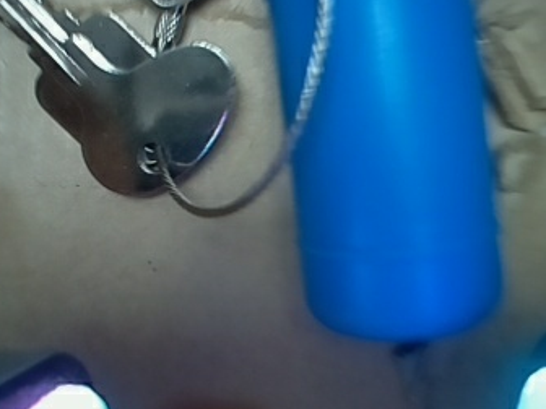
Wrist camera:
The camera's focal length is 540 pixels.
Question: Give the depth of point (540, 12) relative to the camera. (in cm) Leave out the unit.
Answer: 9.6

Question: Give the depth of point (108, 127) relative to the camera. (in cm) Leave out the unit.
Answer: 9.9

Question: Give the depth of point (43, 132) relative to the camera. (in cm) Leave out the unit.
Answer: 10.1

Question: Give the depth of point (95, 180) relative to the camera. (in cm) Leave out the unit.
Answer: 10.3

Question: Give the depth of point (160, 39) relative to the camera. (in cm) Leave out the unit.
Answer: 9.8

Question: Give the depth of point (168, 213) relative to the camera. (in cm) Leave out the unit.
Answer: 10.4

